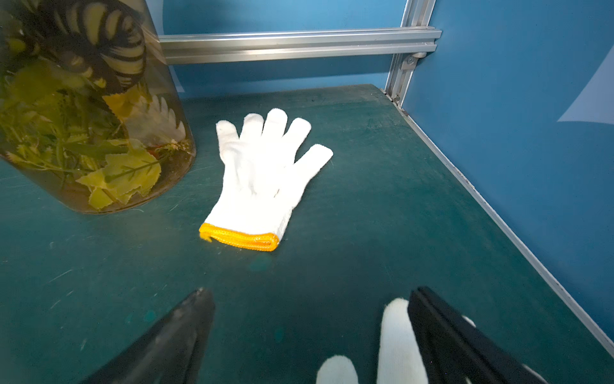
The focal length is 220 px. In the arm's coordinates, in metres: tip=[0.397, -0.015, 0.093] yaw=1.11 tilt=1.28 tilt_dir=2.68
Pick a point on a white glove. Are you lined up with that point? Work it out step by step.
White glove: at (265, 180)
Where the gripper would land, going straight down: (310, 356)
Offset right in the picture ≈ -0.052 m
Offset up in the picture ≈ 0.150 m
Picture right, in the arm's axes = (cos(yaw), sin(yaw)) = (cos(1.11), sin(1.11)) = (0.445, 0.896)
Picture up, in the arm's axes = (-sin(yaw), cos(yaw)) = (-0.896, 0.445)
Move = offset right × picture right + offset up × picture up = -0.052 × (0.445, 0.896) + 0.150 × (-0.896, 0.445) = (-0.158, 0.020) m
New position = tip + move = (0.397, -0.015) + (-0.158, 0.020) = (0.239, 0.005) m
Length of the move = √((-0.158)² + 0.020²) = 0.159 m
Lined up (within 0.02 m)? 0.159 ≥ 0.02, so no
